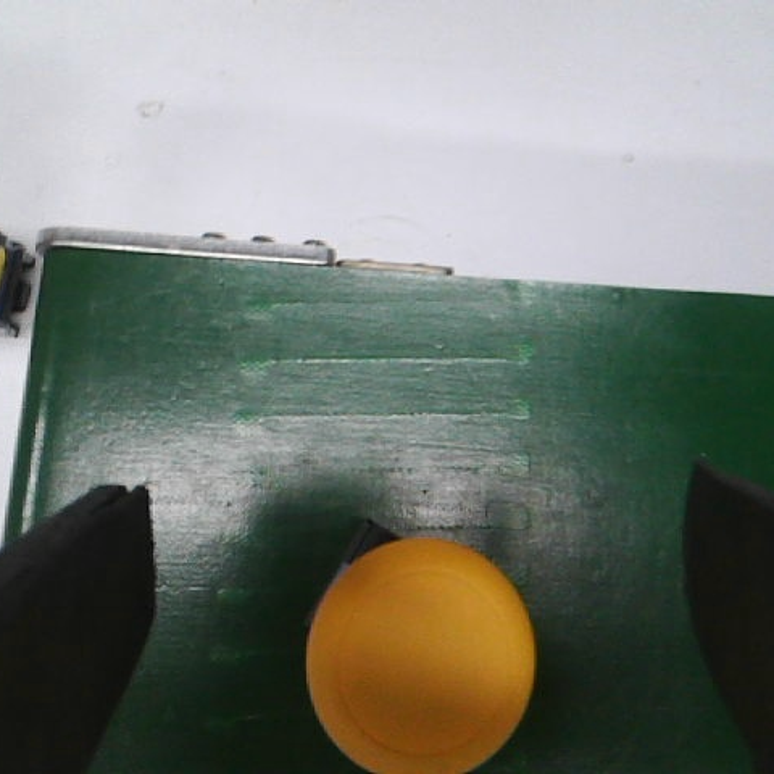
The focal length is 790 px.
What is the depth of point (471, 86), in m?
0.305
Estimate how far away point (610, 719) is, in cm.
19.8
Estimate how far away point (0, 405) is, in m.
0.269
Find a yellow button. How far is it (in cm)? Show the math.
Location: (421, 637)
Edge pixels: (307, 656), (534, 656)
Span in pixels = 534 - 307 = 227 px
Physical span ≈ 3.9 cm
Distance = focal length · physical span / span in pixels = 790 · 3.9 / 227 = 13.6 cm
